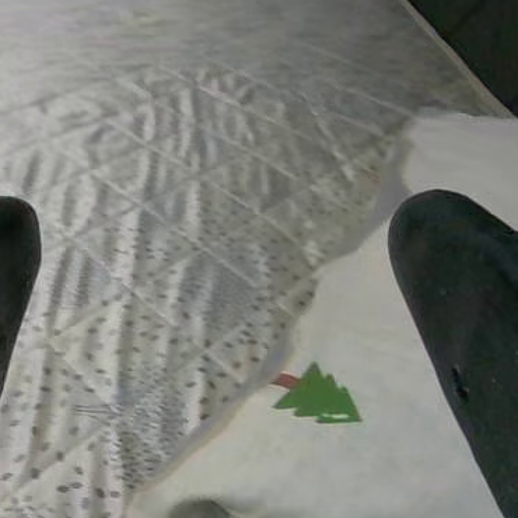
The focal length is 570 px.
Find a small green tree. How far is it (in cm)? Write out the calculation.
Location: (318, 395)
Edge pixels: (293, 383), (341, 424)
Span in the image = √((341 - 293)² + (424 - 383)²) = 63 px
Physical span ≈ 3.6 cm
Distance from the camera = focal length × physical span / span in the image = 570 × 3.6 / 63 = 32.6 cm
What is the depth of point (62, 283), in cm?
55.4
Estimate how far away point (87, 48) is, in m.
0.969
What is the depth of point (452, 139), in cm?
58.0
